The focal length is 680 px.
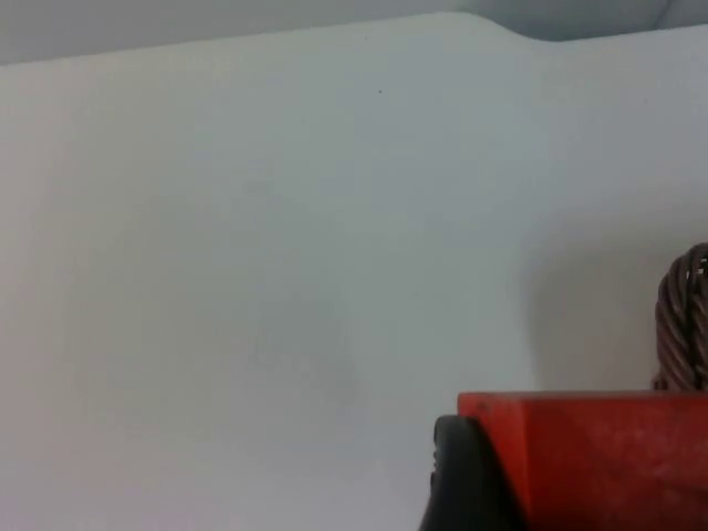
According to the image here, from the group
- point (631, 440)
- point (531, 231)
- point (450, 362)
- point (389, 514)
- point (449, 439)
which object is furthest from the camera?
point (531, 231)

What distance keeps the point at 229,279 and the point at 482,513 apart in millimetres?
229

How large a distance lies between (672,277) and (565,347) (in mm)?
71

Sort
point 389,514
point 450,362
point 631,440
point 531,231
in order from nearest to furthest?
1. point 631,440
2. point 389,514
3. point 450,362
4. point 531,231

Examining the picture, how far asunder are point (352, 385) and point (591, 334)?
0.109 meters

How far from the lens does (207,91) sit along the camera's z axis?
0.339 meters

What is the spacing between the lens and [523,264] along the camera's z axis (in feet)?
1.028

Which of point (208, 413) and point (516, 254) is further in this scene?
point (516, 254)

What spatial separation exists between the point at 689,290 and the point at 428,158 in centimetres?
13.9

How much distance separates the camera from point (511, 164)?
0.331 metres

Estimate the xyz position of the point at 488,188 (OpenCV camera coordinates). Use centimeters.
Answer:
(6.3, -4.3, 32.6)

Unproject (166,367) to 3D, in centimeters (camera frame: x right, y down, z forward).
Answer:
(-8.2, 3.8, 29.1)

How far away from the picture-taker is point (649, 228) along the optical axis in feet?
1.056

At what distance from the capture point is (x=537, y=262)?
0.314 metres

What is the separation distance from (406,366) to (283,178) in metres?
0.107

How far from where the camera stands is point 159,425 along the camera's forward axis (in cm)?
28.2

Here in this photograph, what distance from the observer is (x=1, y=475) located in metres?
0.273

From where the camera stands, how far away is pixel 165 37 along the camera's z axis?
344 millimetres

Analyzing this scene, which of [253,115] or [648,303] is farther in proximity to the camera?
[253,115]

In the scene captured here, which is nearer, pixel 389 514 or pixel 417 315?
pixel 389 514

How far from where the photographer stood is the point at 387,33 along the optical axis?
1.167ft

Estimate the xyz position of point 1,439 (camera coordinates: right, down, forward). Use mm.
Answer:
(-145, 66, 278)

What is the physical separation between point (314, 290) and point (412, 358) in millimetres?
53
